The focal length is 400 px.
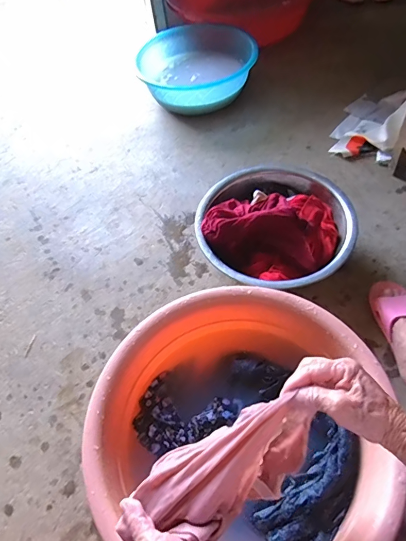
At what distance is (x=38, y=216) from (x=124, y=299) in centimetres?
39.0

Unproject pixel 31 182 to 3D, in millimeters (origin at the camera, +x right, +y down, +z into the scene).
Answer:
(-506, -260, 1178)

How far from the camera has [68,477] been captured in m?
0.707

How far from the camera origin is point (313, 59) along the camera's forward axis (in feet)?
4.518

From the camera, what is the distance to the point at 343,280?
0.886 m

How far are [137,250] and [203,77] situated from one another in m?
0.718

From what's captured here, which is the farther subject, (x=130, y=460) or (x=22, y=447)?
(x=22, y=447)

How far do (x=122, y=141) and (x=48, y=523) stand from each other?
1009mm

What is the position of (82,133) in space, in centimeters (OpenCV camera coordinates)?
(-38.7, -44.2, 128.3)

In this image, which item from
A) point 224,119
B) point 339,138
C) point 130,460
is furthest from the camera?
point 224,119

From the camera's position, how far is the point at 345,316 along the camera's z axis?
0.841m

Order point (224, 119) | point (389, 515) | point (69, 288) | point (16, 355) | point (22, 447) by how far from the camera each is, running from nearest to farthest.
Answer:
1. point (389, 515)
2. point (22, 447)
3. point (16, 355)
4. point (69, 288)
5. point (224, 119)

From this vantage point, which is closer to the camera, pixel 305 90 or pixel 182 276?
pixel 182 276

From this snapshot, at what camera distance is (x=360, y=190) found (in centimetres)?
103.7

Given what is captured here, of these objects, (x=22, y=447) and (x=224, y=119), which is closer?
(x=22, y=447)

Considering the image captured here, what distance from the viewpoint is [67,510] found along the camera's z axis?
677 mm

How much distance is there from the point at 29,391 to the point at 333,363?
2.099 feet

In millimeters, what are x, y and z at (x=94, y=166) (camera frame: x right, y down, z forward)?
(-324, -312, 1191)

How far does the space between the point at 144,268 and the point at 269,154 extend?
1.654 feet

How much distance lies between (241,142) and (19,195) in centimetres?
66.4

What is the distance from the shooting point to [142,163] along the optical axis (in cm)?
117.3

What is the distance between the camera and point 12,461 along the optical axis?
2.387ft

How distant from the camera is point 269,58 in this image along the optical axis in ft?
4.339
